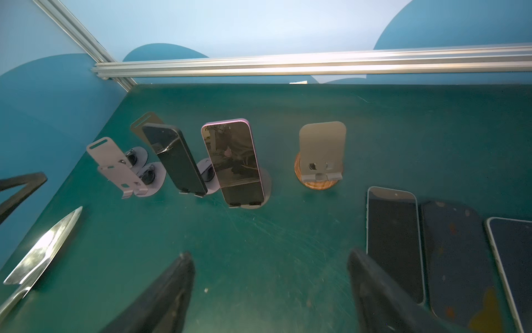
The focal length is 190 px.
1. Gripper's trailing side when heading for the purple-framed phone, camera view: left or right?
Right.
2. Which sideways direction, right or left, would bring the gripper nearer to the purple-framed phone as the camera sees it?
Left.
